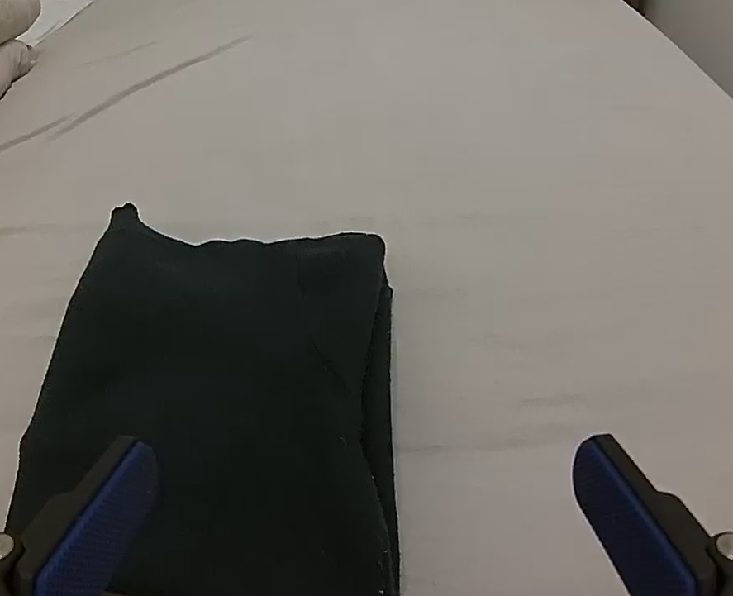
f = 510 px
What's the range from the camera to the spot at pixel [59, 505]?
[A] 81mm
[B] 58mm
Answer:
A
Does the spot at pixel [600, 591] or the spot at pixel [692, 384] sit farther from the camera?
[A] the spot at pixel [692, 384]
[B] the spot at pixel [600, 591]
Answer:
A
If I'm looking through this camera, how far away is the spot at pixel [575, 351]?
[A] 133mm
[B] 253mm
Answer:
B
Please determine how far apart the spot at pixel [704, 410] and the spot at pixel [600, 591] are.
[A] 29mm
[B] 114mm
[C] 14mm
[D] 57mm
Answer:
B
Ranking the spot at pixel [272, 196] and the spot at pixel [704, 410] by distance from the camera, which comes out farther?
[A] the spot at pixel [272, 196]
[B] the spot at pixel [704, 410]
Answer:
A
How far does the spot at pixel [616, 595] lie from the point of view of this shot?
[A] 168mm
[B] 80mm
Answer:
A
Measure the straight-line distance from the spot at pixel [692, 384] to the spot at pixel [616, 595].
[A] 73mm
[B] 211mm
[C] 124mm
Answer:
C
